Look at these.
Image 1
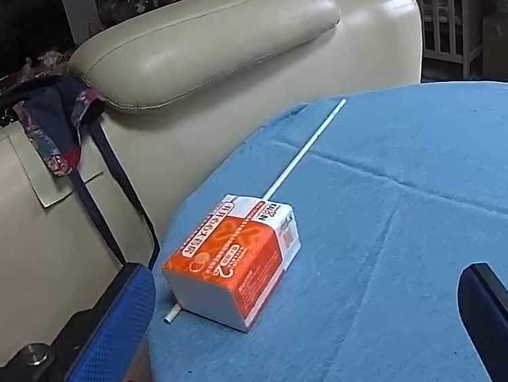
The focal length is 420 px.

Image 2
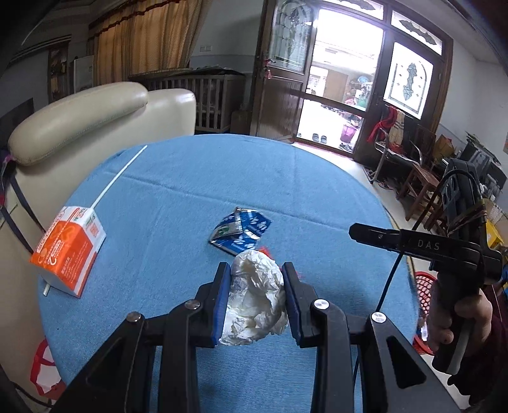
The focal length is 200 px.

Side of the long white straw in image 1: right.
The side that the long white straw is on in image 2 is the left.
